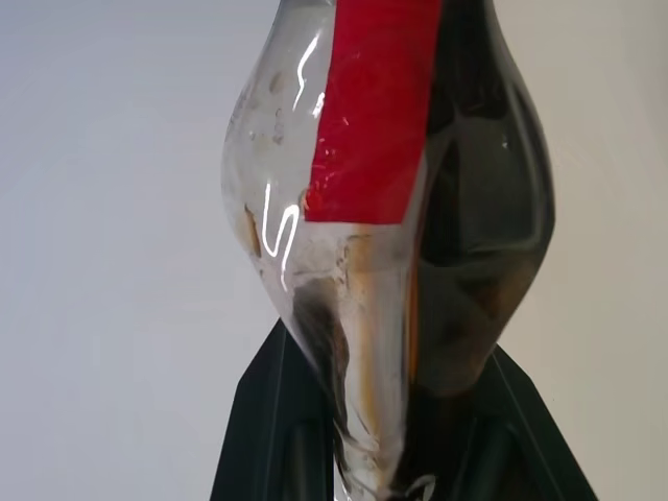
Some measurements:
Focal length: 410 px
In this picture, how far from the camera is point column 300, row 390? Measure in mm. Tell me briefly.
The range from the camera to point column 300, row 390 is 65 millimetres.
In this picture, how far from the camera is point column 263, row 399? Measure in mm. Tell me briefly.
The range from the camera to point column 263, row 399 is 64 millimetres.
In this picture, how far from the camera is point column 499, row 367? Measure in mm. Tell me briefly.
The range from the camera to point column 499, row 367 is 73 millimetres.
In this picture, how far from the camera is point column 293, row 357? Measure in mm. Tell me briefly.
The range from the camera to point column 293, row 357 is 71 millimetres.
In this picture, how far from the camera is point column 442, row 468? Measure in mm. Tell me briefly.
The range from the camera to point column 442, row 468 is 69 millimetres.
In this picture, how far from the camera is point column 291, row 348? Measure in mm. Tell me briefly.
The range from the camera to point column 291, row 348 is 72 millimetres.
